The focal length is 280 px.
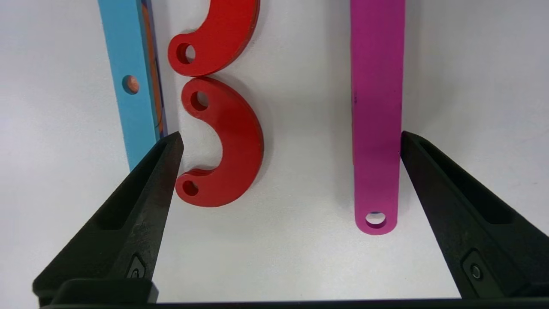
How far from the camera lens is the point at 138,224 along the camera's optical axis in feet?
0.252

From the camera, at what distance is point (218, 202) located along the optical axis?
155 millimetres

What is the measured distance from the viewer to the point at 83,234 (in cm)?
7.1

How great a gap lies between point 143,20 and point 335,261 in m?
0.161

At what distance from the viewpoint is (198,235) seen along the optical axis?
0.177 metres

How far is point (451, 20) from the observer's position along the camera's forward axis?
0.361ft

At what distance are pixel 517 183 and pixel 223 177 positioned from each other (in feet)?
0.461

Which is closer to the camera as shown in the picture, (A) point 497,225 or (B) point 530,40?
(A) point 497,225

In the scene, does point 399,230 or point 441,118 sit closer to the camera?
point 441,118

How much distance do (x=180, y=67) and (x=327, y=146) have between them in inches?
3.20

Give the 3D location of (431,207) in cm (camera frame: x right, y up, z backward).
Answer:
(5.6, -1.9, -9.7)

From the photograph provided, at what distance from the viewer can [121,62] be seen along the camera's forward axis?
0.134m

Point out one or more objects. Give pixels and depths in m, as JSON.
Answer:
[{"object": "blue strip", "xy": [128, 85], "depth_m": 0.141}, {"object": "pink strip", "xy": [377, 107], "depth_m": 0.119}]

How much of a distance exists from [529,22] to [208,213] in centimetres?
17.5

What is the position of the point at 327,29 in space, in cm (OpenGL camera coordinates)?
(2.5, 5.4, -12.1)

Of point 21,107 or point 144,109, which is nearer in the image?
point 144,109

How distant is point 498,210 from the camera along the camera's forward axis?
78 millimetres

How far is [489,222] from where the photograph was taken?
77 mm
